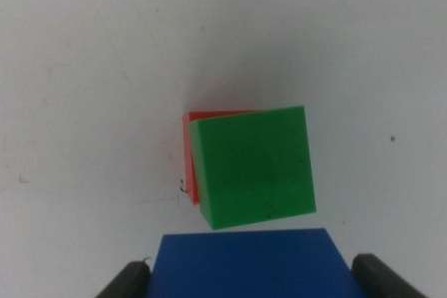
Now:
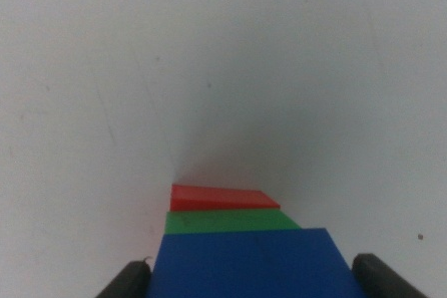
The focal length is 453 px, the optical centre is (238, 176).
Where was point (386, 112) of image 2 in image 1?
[351, 37]
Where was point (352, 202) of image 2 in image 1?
[333, 115]
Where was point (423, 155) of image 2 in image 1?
[386, 69]
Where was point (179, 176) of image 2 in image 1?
[188, 108]
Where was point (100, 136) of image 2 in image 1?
[118, 81]
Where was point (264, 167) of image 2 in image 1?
[257, 93]
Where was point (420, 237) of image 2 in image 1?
[392, 139]
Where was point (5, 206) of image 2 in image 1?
[45, 148]
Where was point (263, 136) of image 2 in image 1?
[252, 67]
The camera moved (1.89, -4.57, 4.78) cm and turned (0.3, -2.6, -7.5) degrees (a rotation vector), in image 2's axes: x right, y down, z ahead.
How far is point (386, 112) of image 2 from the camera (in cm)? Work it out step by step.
Match in image 1: (351, 37)
Lens distortion: small
Without the rotation = (351, 37) rotated by (-0.3, 2.6, 7.5) degrees = (390, 55)
Shift in y = 55 − 112 = -57 px
Pixels from centre = 55 − 176 = -121 px
Depth = (focal length × move down − pixels from centre × move ahead) ÷ shift = (453 × (-4.57) − (-121) × 4.78) ÷ (-57) = (-2070.21 − (-578.38)) ÷ (-57) = -1491.83 ÷ (-57) = 26.2 cm
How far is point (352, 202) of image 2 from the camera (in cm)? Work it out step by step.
Match in image 1: (333, 115)
Lens distortion: small
Without the rotation = (333, 115) rotated by (-0.3, 2.6, 7.5) degrees = (362, 131)
Shift in y = 131 − 202 = -71 px
Pixels from centre = 131 − 176 = -45 px
Depth = (focal length × move down − pixels from centre × move ahead) ÷ shift = (453 × (-4.57) − (-45) × 4.78) ÷ (-71) = (-2070.21 − (-215.1)) ÷ (-71) = -1855.11 ÷ (-71) = 26.1 cm
